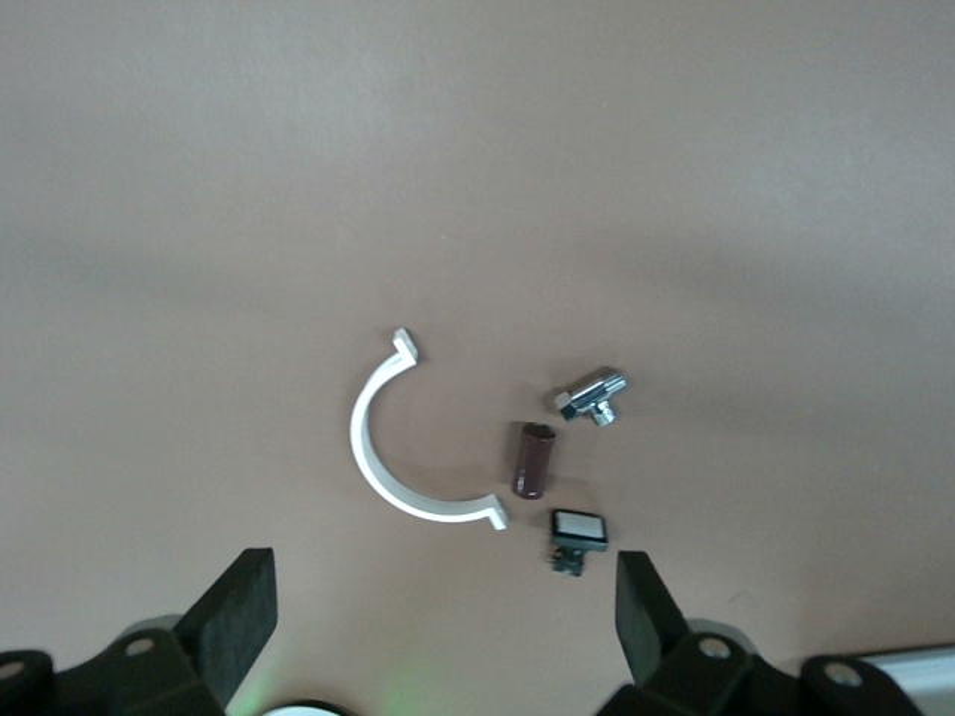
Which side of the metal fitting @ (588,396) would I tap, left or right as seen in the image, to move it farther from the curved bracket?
Left.

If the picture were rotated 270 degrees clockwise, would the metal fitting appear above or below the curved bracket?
Above.

